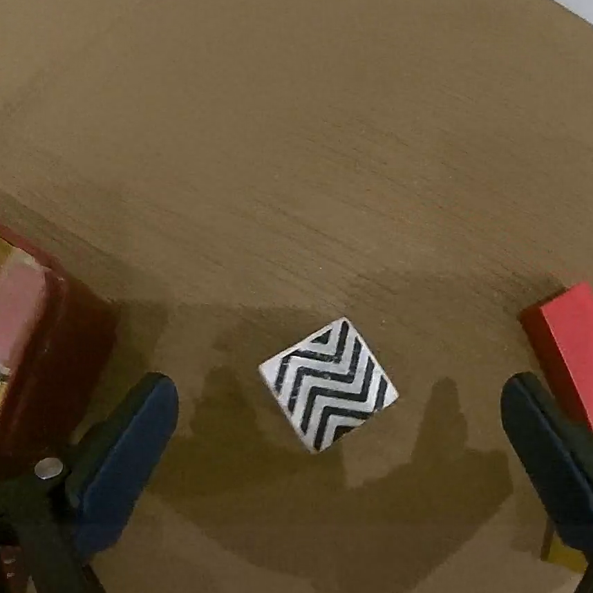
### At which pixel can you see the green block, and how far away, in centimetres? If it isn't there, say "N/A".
N/A

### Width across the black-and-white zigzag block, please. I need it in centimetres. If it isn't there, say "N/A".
3.7

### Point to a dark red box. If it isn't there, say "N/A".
x=68, y=343

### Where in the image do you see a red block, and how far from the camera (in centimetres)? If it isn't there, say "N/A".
x=586, y=356, 14.0 cm

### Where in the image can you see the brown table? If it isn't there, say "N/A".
x=344, y=135

